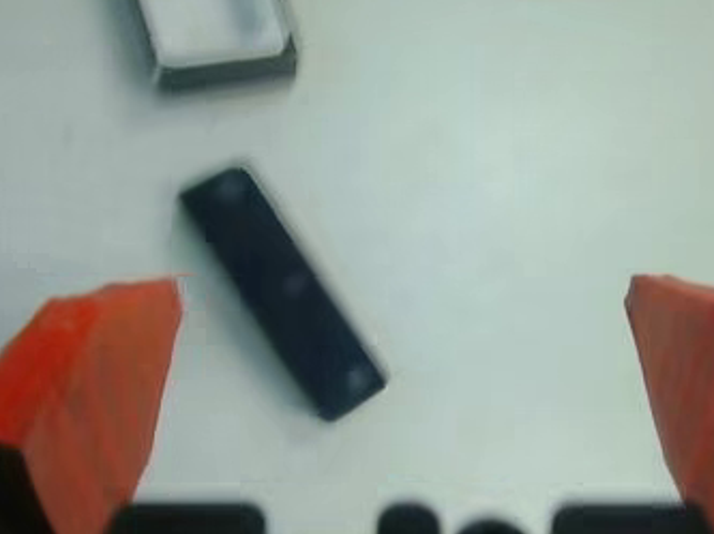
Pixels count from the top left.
camera-to-pixel (88, 80) distance: 0.229m
pixel (541, 213) rearward offset from pixel (341, 517): 0.036m
pixel (305, 487) distance from lens: 0.209m
measured depth of pixel (507, 91): 0.254m
pixel (277, 342) depth estimate: 0.208m
pixel (507, 91)–pixel (277, 342) distance: 0.132m
